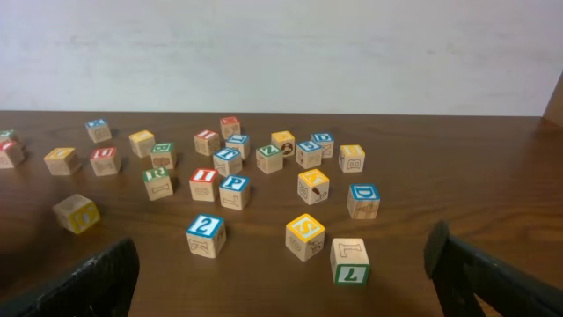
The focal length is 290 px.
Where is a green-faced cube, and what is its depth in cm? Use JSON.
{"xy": [348, 254], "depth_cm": 25.9}
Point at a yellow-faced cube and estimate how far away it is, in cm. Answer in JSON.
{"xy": [75, 210], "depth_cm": 30.9}
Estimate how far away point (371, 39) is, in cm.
53.7
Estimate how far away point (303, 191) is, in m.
0.365
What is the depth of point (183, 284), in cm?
26.7
